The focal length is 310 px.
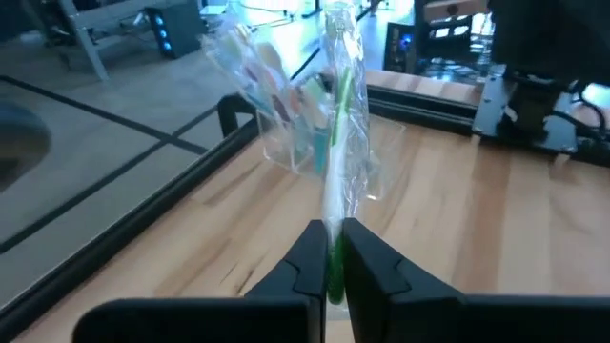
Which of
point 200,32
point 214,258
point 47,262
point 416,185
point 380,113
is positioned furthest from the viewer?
point 200,32

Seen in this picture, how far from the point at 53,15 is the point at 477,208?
13.238 feet

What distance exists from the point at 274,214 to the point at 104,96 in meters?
2.877

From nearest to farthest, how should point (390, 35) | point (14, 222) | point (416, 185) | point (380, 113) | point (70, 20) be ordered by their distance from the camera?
point (416, 185)
point (380, 113)
point (14, 222)
point (390, 35)
point (70, 20)

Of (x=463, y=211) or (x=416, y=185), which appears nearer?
(x=463, y=211)

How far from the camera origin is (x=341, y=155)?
4.88 inches

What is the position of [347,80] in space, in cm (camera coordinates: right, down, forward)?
(1.8, -4.1, 13.6)

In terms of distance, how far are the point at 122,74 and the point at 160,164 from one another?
1.680 m

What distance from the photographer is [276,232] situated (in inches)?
13.67

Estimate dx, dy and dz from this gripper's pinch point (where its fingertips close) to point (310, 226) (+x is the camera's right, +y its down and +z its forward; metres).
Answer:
(-0.009, -0.003, -0.011)

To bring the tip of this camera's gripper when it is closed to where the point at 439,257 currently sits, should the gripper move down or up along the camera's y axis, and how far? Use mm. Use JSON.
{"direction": "down", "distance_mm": 65}

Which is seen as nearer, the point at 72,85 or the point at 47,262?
the point at 47,262

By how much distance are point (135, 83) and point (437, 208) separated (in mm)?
3067

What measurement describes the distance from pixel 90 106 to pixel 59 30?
1.216 metres

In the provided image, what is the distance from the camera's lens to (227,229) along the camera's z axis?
354mm

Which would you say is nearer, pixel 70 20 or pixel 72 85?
pixel 70 20

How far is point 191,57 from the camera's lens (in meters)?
3.174

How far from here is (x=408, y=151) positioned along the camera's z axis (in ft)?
1.467

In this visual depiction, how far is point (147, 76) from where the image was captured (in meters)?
2.866

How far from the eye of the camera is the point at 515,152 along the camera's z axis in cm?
43.1

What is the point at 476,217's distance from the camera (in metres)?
0.347

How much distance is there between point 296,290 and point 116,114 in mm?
2752

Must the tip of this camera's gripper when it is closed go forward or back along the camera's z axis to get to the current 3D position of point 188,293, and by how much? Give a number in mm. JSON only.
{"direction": "forward", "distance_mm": 185}

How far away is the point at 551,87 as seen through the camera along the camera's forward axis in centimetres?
38.5

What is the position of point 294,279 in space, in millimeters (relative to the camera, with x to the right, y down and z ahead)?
(-3, 22, 64)

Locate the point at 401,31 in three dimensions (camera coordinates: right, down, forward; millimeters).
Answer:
(636, -957, 2062)

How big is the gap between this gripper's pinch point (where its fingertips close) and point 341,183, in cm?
1.7
